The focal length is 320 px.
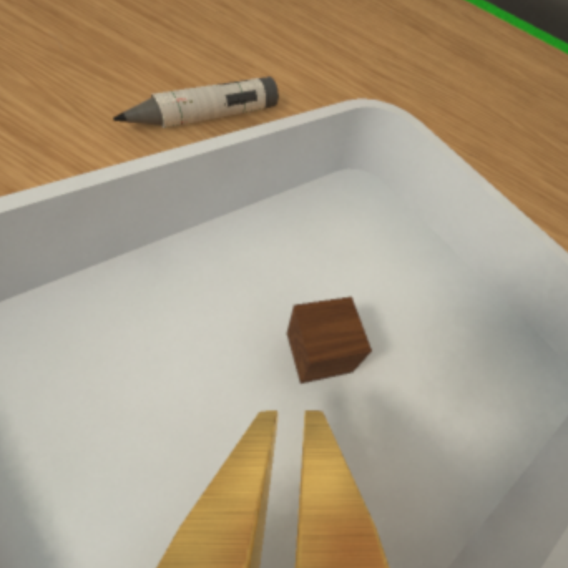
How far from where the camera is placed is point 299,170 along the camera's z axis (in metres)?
0.218

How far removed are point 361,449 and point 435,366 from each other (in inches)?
2.47

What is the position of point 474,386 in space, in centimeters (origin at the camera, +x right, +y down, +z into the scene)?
(10.3, 5.6, 15.6)

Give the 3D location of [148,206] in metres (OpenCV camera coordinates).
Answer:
(-0.062, -0.032, 0.171)

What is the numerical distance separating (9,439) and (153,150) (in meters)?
0.179

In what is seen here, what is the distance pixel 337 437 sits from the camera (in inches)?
5.31

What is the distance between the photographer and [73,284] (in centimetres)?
16.8

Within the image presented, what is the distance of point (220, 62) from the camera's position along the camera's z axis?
30.4 centimetres

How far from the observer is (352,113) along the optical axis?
0.692 ft

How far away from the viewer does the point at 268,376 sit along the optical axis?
15.0cm

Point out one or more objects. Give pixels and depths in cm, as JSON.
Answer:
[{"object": "tray", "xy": [137, 384], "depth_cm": 14.2}, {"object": "cube", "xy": [326, 339], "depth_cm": 13.3}, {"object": "marker", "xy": [203, 103], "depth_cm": 24.5}]

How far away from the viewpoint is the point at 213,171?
180 mm

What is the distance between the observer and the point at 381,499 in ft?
0.396
